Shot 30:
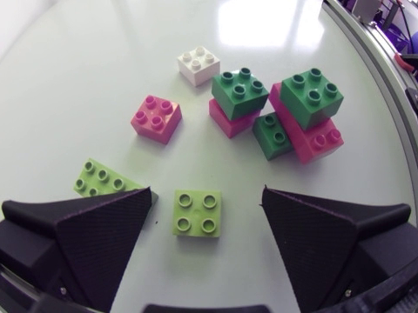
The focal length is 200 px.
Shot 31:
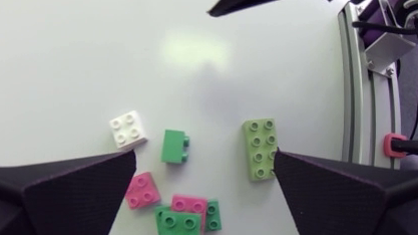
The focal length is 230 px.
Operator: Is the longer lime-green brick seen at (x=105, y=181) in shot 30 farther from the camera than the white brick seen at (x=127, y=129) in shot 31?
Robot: No.
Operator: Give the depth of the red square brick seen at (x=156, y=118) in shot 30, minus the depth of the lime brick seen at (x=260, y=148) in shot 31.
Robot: -7.1 centimeters.
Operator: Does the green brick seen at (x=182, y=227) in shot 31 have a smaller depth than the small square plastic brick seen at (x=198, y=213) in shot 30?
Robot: No.
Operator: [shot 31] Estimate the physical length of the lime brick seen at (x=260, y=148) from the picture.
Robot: 6.3 centimeters.
